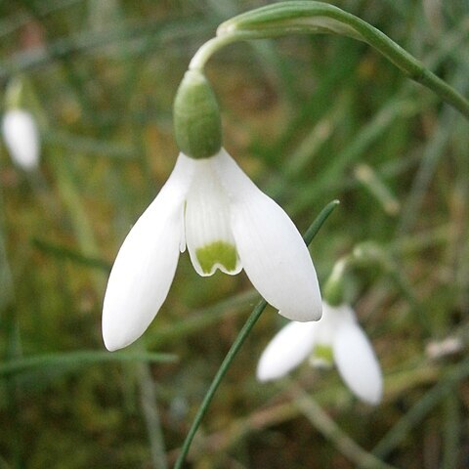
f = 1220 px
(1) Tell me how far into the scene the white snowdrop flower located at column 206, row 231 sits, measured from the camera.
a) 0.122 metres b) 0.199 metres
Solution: a
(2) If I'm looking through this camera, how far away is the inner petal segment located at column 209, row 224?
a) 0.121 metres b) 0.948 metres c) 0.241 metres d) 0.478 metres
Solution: a
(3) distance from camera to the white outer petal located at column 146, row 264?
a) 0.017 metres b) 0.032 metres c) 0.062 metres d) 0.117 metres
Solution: d
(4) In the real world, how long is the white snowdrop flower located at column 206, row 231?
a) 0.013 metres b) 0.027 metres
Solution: b
